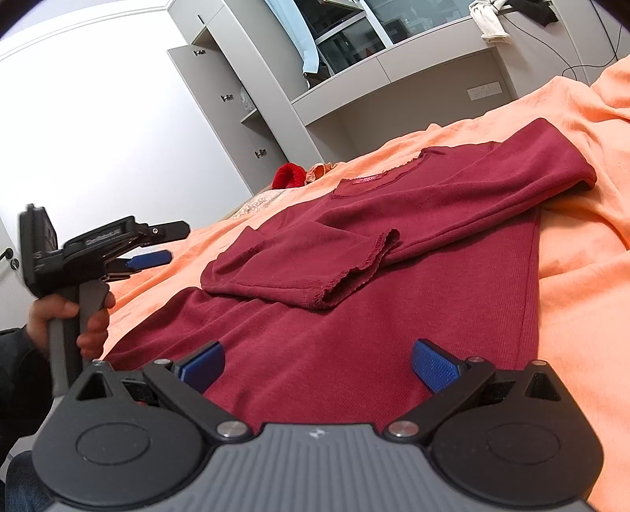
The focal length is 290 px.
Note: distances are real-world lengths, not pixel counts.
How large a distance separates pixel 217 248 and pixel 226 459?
24.47 inches

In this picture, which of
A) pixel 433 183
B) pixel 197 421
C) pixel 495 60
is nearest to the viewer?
pixel 197 421

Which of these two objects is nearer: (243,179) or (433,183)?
(433,183)

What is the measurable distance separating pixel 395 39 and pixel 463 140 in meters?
2.182

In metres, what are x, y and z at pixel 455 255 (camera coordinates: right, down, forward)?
(0.089, -0.013, 0.177)

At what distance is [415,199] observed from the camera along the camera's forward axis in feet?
0.812

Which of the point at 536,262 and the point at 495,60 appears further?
the point at 495,60

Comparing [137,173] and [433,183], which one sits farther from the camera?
[137,173]

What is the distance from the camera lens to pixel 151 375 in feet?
0.241

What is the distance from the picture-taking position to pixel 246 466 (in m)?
0.048

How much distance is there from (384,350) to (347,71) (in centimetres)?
184.6

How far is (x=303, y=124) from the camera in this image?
1855 mm

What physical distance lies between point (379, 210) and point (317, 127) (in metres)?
1.966

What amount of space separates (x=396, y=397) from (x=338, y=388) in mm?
30

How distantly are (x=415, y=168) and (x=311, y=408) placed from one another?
12.85 inches

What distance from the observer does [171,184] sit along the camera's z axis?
1.707 m

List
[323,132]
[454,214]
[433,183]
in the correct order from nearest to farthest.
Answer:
1. [454,214]
2. [433,183]
3. [323,132]

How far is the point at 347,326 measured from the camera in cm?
17.1

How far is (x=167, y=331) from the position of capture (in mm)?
287

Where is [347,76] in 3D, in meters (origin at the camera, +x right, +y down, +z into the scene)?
(0.168, -1.224, 1.489)

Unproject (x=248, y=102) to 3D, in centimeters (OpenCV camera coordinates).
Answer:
(-59.8, -144.9, 207.4)

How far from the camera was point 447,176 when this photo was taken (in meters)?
0.282

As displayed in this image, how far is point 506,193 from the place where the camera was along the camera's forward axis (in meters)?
0.184
